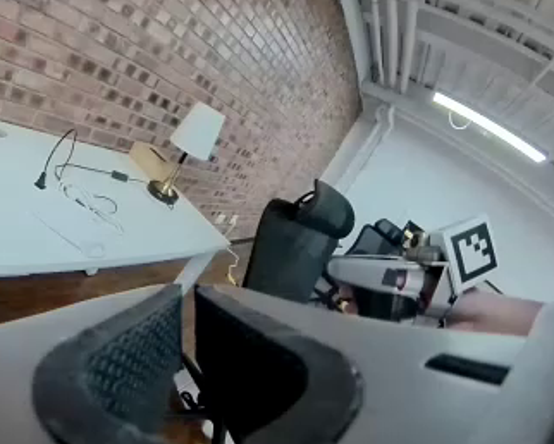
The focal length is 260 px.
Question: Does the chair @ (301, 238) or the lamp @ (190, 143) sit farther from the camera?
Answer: I'd go with the chair.

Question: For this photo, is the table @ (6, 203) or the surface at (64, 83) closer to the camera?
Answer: Going with the table @ (6, 203).

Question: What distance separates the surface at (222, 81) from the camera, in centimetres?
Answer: 119.8 cm.

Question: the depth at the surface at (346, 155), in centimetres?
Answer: 403.8 cm.

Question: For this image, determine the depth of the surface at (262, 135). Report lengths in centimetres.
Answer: Estimated at 188.6 cm.

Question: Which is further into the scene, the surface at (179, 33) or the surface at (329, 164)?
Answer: The surface at (329, 164), by depth.

